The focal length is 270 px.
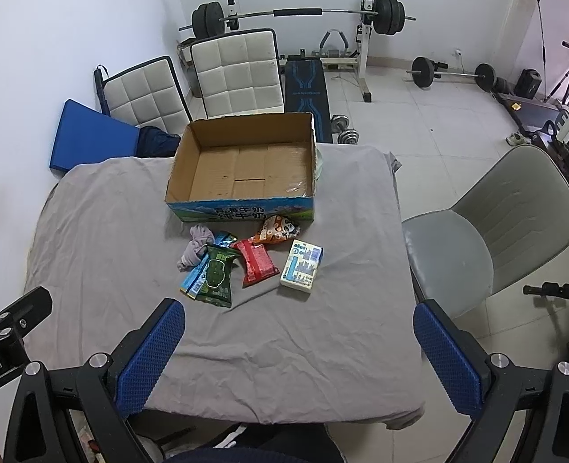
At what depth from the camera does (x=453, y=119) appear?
5.719 ft

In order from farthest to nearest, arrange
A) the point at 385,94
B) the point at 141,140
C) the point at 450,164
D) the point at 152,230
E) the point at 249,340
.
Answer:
the point at 385,94 > the point at 450,164 > the point at 141,140 > the point at 152,230 > the point at 249,340

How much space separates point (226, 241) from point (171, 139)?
0.833 m

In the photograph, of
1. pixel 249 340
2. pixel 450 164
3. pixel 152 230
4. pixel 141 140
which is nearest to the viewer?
pixel 249 340

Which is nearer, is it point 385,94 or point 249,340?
point 249,340

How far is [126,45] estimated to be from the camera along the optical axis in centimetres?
108.5

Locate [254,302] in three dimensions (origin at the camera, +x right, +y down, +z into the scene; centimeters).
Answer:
(-6.3, 15.0, 56.2)

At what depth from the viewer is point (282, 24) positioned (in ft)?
5.673

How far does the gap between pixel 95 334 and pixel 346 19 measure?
96.05 inches

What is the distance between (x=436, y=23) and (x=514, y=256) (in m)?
2.148

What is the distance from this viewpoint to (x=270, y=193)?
676mm

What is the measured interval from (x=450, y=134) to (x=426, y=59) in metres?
0.719

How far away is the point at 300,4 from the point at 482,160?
5.961 ft

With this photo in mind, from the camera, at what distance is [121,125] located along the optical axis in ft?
3.366

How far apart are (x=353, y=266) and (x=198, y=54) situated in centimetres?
112.0

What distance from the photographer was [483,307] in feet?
3.707

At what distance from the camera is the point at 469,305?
771 mm

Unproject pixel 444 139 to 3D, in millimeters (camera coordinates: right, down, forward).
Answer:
(1155, -662, 1647)

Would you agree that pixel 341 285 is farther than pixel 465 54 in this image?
No

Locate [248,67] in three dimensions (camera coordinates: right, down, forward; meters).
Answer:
(-0.178, -0.755, 1.091)

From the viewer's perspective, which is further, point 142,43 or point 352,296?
point 142,43

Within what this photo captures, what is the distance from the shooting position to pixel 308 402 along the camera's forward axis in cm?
46.1

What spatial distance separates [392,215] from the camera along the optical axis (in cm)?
62.8
